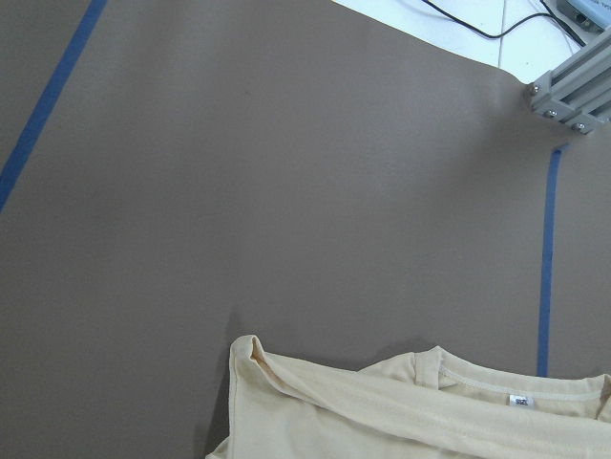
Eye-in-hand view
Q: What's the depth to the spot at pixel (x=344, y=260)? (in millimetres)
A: 320 millimetres
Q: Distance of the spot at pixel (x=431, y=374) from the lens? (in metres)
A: 0.313 metres
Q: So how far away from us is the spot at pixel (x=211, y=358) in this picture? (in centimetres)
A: 27.7 centimetres
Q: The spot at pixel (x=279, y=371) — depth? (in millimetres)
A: 274 millimetres
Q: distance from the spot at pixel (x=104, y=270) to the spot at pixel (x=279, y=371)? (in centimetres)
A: 12.4 centimetres
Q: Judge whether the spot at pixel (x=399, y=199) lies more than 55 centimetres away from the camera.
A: no
